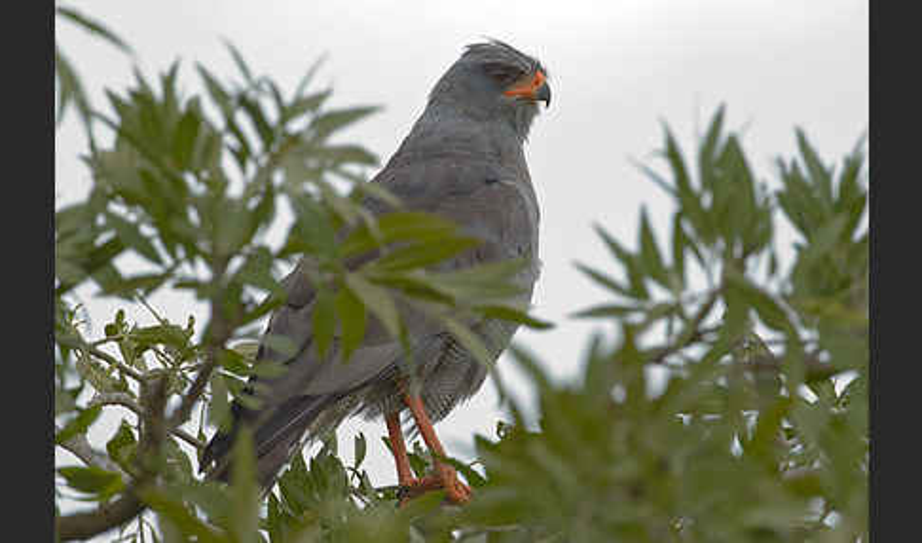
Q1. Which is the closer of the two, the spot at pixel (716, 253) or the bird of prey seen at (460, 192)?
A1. The spot at pixel (716, 253).

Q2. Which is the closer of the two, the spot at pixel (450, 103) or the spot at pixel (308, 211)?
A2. The spot at pixel (308, 211).

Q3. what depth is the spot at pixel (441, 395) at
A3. 133 centimeters.

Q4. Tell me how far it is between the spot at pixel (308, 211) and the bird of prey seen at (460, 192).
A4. 65 centimeters.

